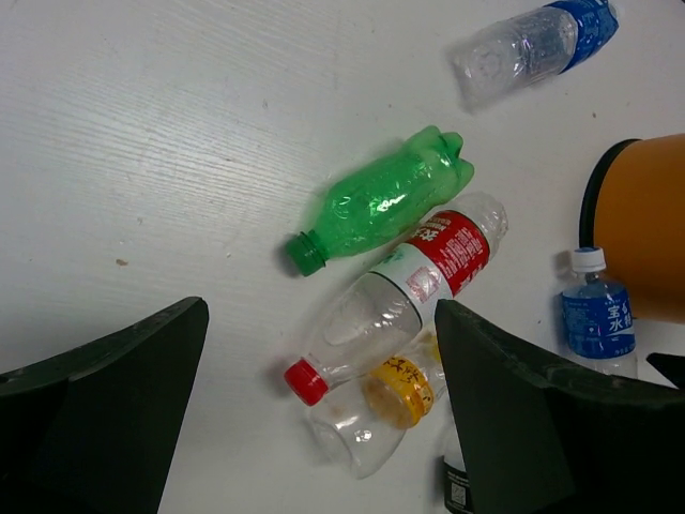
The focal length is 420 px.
### Suppose I rotate this shot 90° clockwise to make it portrait. Will the blue-labelled bottle at (595, 305) sit higher or lower in the frame than the green bottle at (375, 203)?
lower

### If I put my fingers on the left side of the blue-labelled bottle at (595, 305), from the camera's view, are they between the blue-labelled bottle at (595, 305) and the green bottle at (375, 203)?
yes

